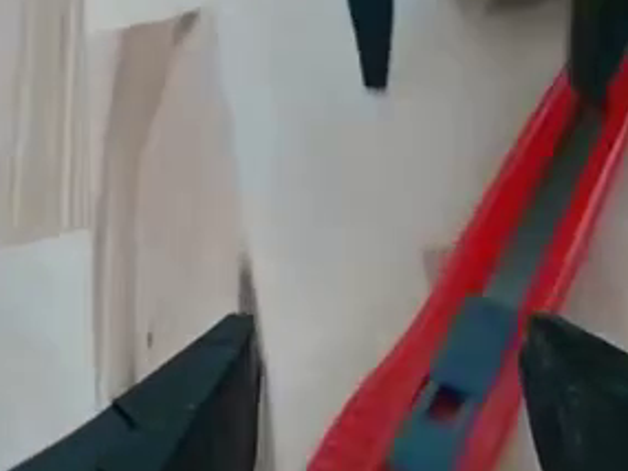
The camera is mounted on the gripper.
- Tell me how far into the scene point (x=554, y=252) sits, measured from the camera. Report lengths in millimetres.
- 158 millimetres
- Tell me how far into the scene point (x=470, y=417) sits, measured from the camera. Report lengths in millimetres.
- 143 millimetres
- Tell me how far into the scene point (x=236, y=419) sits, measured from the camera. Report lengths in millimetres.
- 83 millimetres
